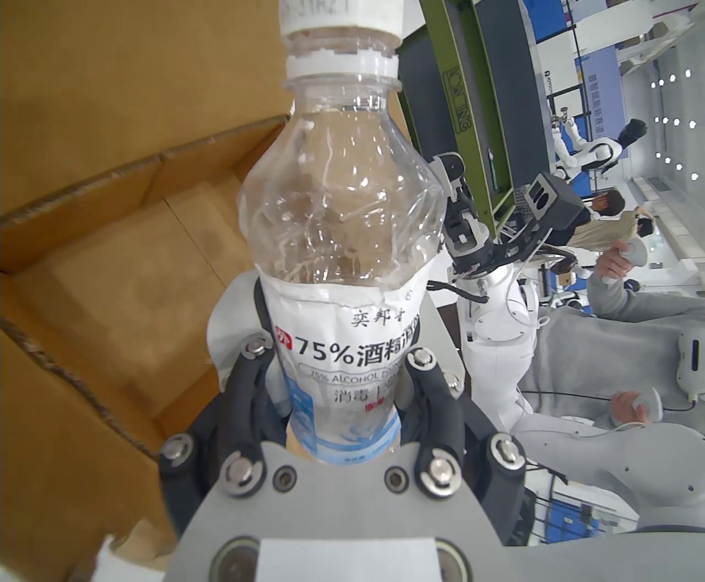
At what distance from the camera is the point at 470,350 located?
44.6cm

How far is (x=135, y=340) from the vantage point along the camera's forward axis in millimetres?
312

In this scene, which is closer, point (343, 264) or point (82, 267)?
point (343, 264)

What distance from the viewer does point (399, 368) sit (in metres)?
0.095

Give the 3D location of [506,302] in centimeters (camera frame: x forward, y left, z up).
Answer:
(36.4, -23.1, -1.3)

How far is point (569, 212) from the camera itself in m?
0.252

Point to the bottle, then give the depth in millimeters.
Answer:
(341, 220), 66 millimeters

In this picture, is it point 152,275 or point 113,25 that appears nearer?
point 113,25

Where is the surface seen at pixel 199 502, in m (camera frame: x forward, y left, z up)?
(0.058, 0.034, -0.049)

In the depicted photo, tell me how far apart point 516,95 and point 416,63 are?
0.413m

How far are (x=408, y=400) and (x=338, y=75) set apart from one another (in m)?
0.097

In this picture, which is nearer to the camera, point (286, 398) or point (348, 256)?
point (348, 256)

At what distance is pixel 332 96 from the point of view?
2.55 inches

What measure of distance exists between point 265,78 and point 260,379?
268 millimetres

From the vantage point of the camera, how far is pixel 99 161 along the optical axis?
0.169 metres

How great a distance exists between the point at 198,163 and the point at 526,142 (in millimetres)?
1275

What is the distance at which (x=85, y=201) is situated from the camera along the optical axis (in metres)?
0.189

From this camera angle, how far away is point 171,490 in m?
0.060
